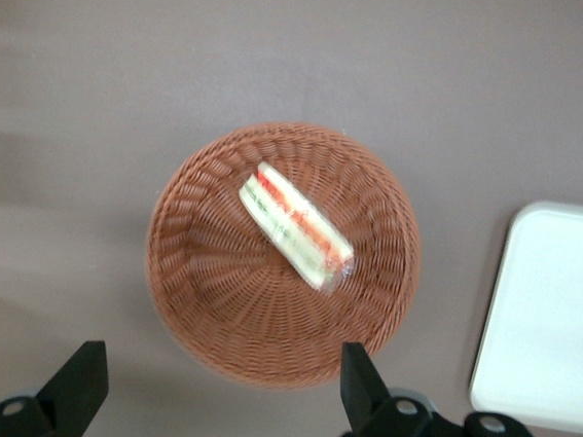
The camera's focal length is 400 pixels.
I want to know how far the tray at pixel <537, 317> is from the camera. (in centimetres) 48.3 centimetres.
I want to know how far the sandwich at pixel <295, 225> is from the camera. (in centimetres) 38.2 centimetres.
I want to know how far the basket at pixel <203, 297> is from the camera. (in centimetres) 48.3 centimetres.
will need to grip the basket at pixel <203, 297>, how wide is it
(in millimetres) 290 millimetres.
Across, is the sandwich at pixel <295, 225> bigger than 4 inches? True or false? False.
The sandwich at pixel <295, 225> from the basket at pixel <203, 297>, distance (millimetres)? 169 millimetres.
